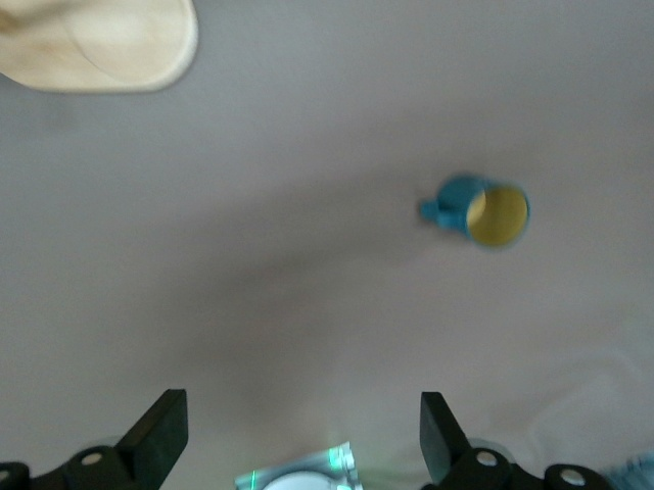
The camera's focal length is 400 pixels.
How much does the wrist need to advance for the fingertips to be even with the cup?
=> 30.8 cm.
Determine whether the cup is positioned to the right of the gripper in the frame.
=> Yes.
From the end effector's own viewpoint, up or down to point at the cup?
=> Up.
